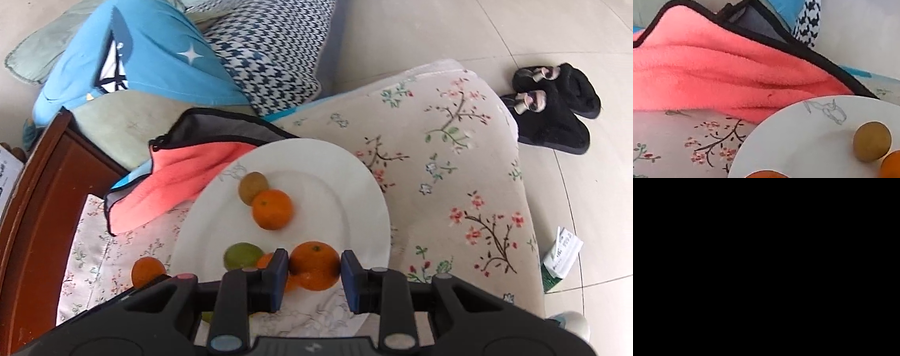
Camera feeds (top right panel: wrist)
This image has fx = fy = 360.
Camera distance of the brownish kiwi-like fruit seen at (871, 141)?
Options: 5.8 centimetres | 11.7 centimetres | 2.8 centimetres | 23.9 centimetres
23.9 centimetres
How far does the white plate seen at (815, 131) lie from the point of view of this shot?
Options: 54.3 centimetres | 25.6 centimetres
25.6 centimetres
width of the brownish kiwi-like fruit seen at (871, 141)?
3.0 centimetres
